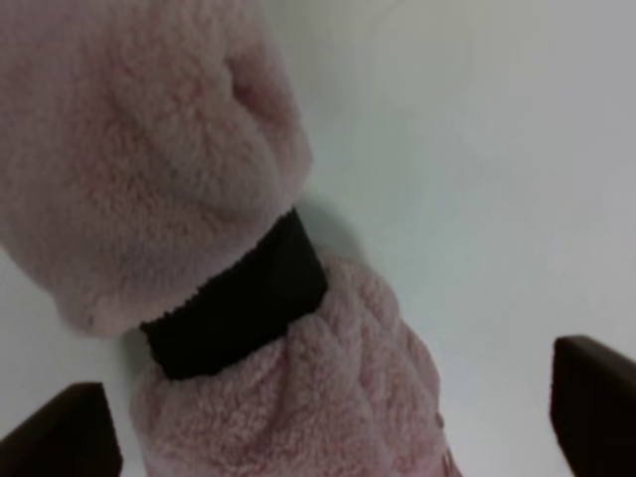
Is the towel near x=159, y=169 less than 200 mm from the camera?
1) No
2) Yes
Answer: 2
Work out how far the surface at x=28, y=170 is from the camera's viewpoint.
1) 86 mm
2) 60 mm
3) 123 mm
Answer: 3
Report the depth value at the surface at x=77, y=251.
1) 344 mm
2) 130 mm
3) 212 mm
Answer: 2
The surface at x=265, y=454 is how far from the camera?
1) 139 mm
2) 78 mm
Answer: 1
Which is the far one, the surface at x=621, y=178 or the surface at x=136, y=242?
1) the surface at x=621, y=178
2) the surface at x=136, y=242
Answer: 1
Estimate depth: the surface at x=334, y=85.
1) 188 mm
2) 374 mm
Answer: 1
Estimate the camera's range to the surface at x=476, y=396.
1) 227 mm
2) 127 mm
Answer: 1
